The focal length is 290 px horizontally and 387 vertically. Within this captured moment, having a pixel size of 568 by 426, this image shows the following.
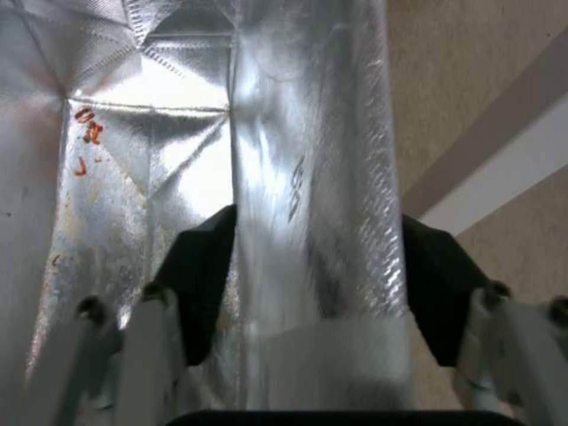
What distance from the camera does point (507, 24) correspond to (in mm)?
574

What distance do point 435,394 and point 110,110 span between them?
416 millimetres

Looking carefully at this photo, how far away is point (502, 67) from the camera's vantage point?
1.722ft

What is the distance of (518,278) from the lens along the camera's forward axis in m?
0.388

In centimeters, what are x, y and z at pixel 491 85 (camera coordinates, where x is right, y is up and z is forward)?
(36.2, 17.1, 50.1)

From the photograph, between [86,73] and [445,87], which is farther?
[445,87]

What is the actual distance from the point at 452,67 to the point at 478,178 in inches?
16.48

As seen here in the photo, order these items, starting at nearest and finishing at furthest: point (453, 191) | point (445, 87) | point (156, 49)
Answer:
1. point (453, 191)
2. point (156, 49)
3. point (445, 87)

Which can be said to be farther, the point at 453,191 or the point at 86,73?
the point at 86,73

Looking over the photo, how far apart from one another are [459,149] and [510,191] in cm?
3.8

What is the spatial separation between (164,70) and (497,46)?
59.9 centimetres

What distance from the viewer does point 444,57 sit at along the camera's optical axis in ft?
1.634

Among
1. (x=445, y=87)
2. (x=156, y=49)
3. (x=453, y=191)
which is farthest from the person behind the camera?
(x=445, y=87)

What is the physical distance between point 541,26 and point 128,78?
78.3 cm

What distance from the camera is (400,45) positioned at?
48.1 cm

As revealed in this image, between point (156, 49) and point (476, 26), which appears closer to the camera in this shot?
point (156, 49)

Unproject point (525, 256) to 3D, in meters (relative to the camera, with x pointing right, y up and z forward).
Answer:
(0.340, -0.044, 0.404)

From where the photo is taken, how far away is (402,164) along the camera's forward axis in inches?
15.80

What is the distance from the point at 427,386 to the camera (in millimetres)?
310

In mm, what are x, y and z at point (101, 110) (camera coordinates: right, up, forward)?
(-194, 83, 300)

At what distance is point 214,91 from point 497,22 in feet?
1.953

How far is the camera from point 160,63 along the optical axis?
0.278m

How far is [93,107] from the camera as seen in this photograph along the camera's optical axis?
300 mm
